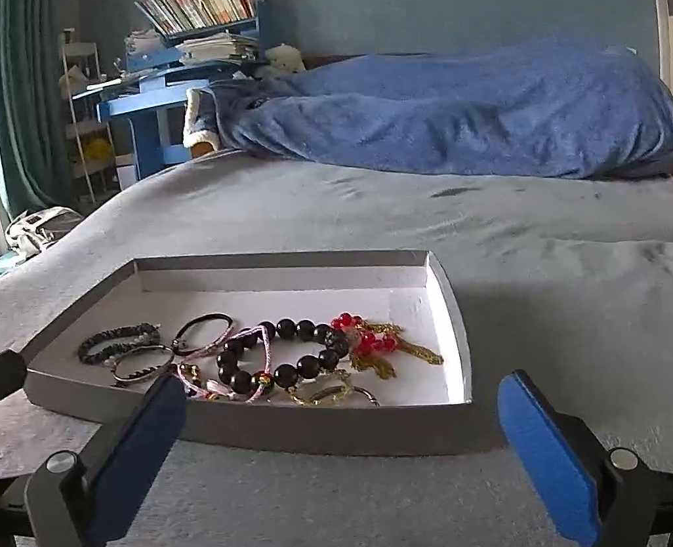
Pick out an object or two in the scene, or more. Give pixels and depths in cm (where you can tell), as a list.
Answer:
- glossy black bead bracelet [288,355]
- blue blanket [475,121]: 92.3 cm

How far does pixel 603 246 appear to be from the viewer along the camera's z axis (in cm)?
42.6

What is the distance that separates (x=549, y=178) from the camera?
77.1cm

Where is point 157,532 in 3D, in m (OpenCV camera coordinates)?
(-0.084, 0.121, 0.147)

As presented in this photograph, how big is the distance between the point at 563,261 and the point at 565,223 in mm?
155

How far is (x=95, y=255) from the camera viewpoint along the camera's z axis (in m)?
0.481

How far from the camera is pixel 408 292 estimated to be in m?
0.345

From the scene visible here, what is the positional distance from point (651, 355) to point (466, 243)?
0.874 ft

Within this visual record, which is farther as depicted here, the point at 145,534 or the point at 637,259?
the point at 637,259

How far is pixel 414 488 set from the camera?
0.170 metres

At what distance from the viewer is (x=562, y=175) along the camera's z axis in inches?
32.36

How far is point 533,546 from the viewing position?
12.8 centimetres

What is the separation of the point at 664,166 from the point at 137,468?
3.692 ft

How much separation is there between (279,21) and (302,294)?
174.7 centimetres

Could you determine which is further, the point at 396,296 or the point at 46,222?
the point at 46,222

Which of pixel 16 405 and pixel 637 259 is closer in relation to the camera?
pixel 16 405

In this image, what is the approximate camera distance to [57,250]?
49.4 cm

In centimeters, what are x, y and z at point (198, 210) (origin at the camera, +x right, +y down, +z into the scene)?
(-23.8, -10.7, 66.3)
